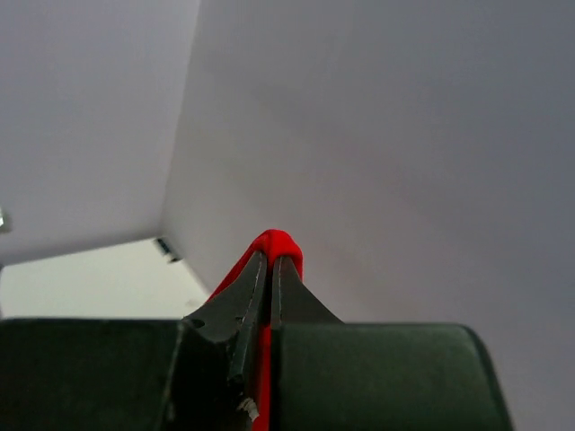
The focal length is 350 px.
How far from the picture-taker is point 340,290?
643 mm

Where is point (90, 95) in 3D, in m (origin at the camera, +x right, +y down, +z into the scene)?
(-0.419, -0.266, 0.739)

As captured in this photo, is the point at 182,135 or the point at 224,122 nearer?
the point at 224,122

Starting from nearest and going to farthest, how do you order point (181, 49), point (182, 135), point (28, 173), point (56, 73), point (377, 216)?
1. point (377, 216)
2. point (56, 73)
3. point (28, 173)
4. point (181, 49)
5. point (182, 135)

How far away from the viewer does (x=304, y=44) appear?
61.4 cm

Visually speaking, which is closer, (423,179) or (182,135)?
(423,179)

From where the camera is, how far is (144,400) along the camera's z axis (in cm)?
3.0

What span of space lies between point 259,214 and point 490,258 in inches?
17.75

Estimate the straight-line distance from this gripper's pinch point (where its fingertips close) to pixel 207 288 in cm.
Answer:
83.6

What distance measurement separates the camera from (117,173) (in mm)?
880

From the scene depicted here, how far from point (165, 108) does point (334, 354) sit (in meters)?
0.936

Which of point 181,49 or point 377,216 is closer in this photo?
point 377,216

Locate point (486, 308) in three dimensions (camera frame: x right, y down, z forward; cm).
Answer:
(26.8, 11.8, 47.0)

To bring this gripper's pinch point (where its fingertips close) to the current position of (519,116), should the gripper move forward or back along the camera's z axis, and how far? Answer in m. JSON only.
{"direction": "forward", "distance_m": 0.264}

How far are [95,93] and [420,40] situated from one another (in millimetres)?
650

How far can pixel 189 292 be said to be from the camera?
0.932 metres

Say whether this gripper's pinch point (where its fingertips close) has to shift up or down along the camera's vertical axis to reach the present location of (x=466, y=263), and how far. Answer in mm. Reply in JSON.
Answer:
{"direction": "down", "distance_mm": 42}

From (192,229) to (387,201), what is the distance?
1.883 ft

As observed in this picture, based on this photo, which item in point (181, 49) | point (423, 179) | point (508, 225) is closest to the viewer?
point (508, 225)

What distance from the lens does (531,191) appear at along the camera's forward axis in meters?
0.415

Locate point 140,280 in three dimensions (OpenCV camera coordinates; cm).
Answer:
(-38.2, 15.5, 90.8)

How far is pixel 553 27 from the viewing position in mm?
382

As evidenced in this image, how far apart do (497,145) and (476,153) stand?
25 mm

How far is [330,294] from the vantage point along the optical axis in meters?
0.663

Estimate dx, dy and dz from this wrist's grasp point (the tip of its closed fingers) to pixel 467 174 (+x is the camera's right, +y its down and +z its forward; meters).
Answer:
(0.244, -0.078, 0.313)

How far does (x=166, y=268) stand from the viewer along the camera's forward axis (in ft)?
3.199

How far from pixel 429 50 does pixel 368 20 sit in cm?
11.4
